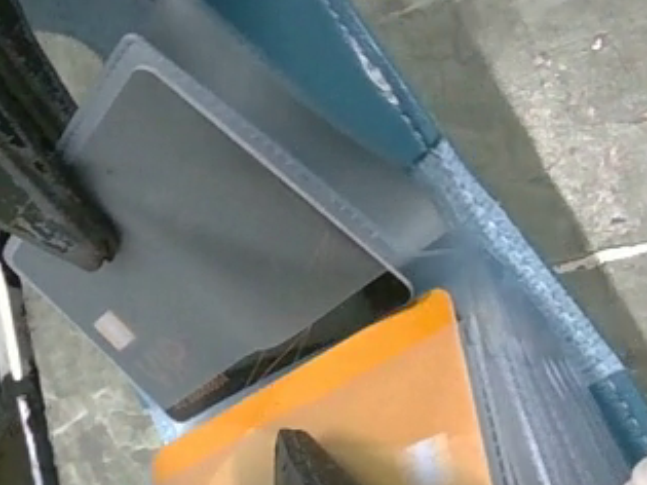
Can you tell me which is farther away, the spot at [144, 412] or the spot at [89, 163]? The spot at [144, 412].
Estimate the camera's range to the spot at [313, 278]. About 0.151 m.
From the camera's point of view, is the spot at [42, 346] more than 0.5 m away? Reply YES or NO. NO.
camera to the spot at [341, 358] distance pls About 0.151 m.
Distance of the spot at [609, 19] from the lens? About 0.148 m.
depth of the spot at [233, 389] About 0.172 m.
